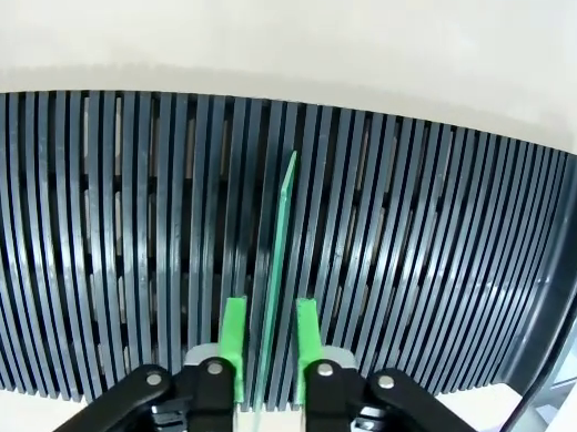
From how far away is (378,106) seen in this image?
0.199 metres

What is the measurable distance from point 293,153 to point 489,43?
14.0 centimetres

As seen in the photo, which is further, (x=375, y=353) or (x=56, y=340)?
(x=375, y=353)

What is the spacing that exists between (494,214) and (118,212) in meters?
0.201

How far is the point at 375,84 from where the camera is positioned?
19.4cm

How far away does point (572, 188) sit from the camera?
213mm

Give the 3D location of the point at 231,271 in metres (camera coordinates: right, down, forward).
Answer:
(-0.028, 0.027, 0.190)

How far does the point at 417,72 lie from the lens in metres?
0.196

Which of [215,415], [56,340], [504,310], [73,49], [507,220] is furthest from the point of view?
[504,310]

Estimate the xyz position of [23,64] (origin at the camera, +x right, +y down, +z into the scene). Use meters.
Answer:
(-0.131, -0.076, 0.157)

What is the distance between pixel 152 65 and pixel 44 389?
19.9cm

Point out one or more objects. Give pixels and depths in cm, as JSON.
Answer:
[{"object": "BCB", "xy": [281, 238], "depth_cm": 18.4}]

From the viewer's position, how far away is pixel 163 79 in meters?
0.175

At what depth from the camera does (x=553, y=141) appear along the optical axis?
0.227 metres

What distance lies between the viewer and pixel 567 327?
0.222 meters

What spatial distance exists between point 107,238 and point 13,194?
0.052 meters

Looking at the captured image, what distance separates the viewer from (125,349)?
0.644 ft

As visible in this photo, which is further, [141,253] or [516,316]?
[516,316]
